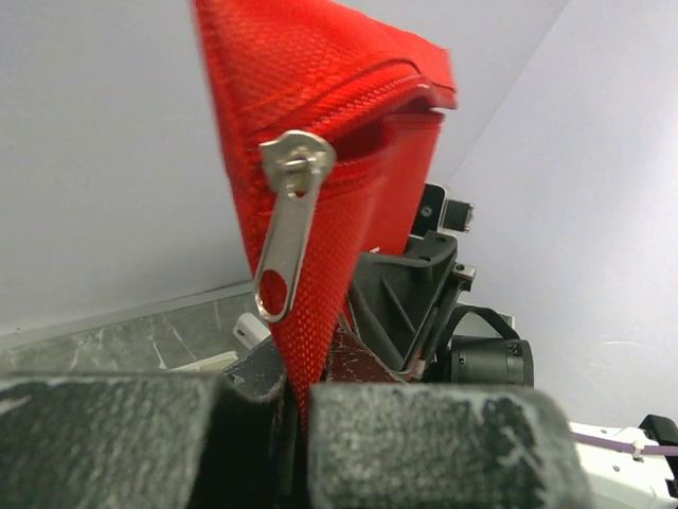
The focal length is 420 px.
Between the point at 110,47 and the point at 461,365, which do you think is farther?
the point at 110,47

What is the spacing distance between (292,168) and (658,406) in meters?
0.91

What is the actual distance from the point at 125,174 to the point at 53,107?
107 mm

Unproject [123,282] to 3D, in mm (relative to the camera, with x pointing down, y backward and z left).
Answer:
(37, -609, 317)

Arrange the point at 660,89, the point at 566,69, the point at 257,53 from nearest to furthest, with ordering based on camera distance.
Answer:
1. the point at 257,53
2. the point at 660,89
3. the point at 566,69

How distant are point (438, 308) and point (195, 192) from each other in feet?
1.37

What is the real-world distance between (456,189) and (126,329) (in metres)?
0.72

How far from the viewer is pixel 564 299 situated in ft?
2.66

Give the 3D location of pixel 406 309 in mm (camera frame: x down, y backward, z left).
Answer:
(30, -241, -40)

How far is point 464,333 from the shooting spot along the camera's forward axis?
33.7cm

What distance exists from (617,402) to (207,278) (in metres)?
0.79

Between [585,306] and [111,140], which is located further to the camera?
[585,306]

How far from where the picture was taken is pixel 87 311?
0.60 meters

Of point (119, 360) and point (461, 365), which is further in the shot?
point (119, 360)

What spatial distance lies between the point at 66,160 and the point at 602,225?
0.83m

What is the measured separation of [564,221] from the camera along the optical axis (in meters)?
0.79

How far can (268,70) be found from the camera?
0.244 feet

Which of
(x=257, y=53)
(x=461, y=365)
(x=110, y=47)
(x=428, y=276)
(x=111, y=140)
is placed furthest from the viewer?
(x=111, y=140)

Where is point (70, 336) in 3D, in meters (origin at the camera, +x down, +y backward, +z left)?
(0.109, -0.563, 0.367)

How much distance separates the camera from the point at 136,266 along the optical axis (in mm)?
602

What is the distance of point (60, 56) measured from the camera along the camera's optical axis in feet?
1.21

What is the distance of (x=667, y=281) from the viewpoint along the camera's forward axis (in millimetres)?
689

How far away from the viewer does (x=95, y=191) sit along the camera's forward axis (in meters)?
0.48
